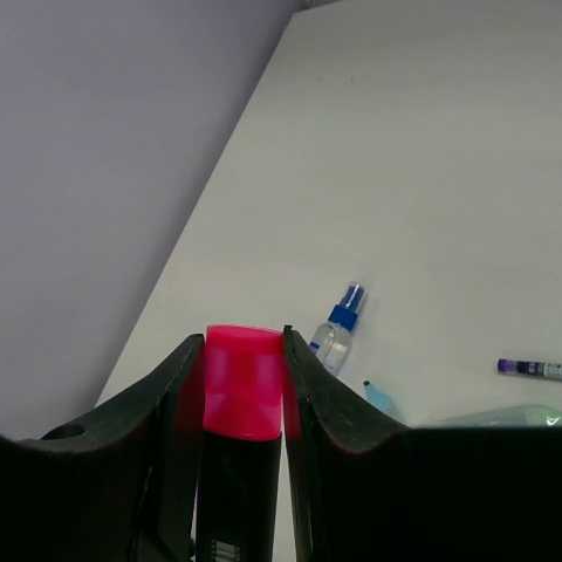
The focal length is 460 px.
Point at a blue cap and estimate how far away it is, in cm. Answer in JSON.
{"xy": [343, 315], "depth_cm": 40.5}
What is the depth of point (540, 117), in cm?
37.2
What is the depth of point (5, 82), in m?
0.49
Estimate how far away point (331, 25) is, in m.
0.61
